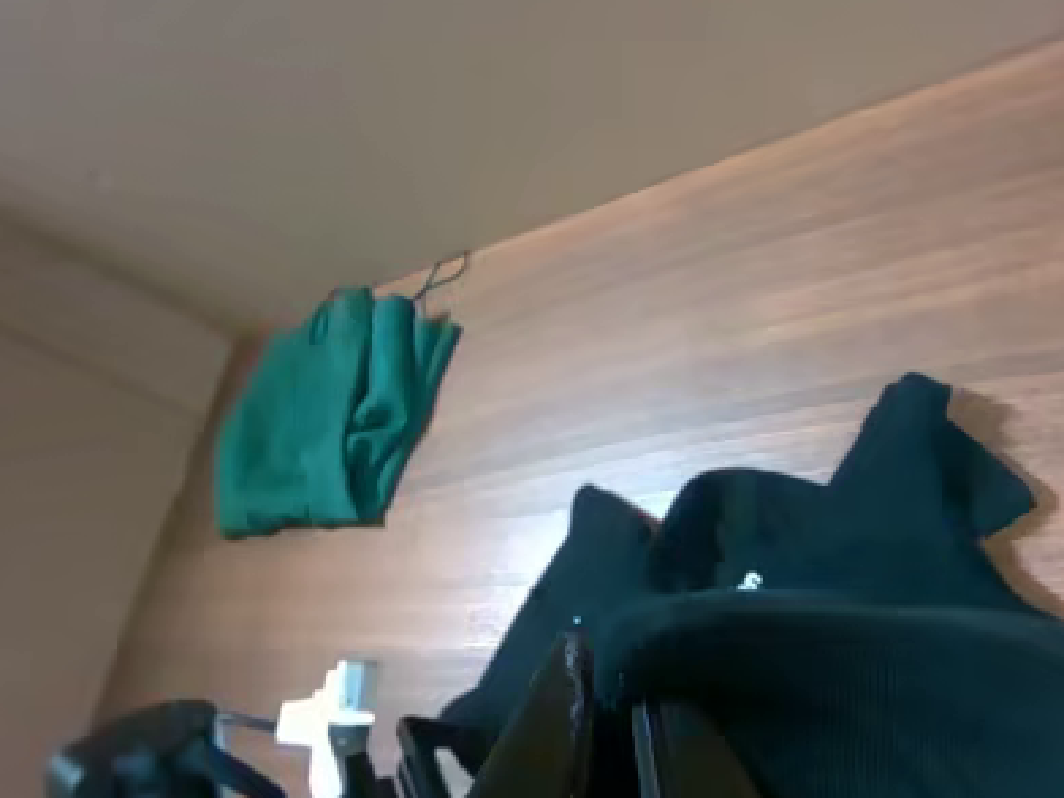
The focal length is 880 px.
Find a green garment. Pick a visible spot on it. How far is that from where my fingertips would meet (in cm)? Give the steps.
Where the fingertips would meet: pixel (626, 676), depth ≈ 9.5 cm
Green garment: pixel (332, 408), depth ≈ 81.0 cm
Forward = object depth - fingertip depth = 81.0 - 9.5 = 71.5 cm
Right of the fingertips ≈ -27.3 cm
Down from the fingertips ≈ 1.6 cm
Straight-line distance = √(forward² + right² + down²) = √(71.5² + (-27.3)² + 1.6²) = 76.6 cm
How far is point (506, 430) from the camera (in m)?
0.704
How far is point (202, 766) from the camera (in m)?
0.397
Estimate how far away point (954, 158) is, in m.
0.557
